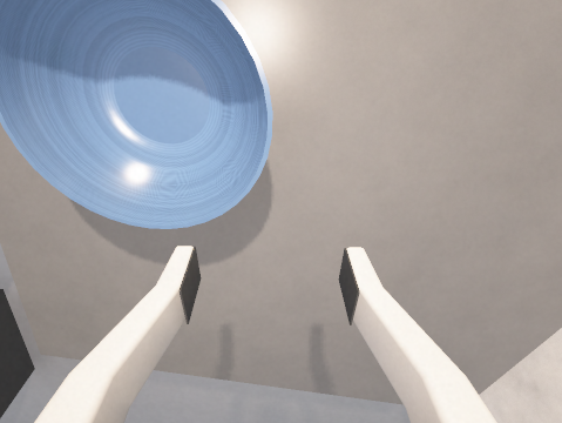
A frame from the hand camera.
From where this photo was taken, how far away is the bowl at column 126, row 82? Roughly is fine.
About 20cm.
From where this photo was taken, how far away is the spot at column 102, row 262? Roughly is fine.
About 31cm.
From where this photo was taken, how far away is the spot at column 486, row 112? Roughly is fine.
About 21cm.
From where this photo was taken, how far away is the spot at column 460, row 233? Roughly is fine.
About 28cm.
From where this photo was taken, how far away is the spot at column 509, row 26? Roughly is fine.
About 18cm.
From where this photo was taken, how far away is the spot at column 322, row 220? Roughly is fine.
About 27cm.
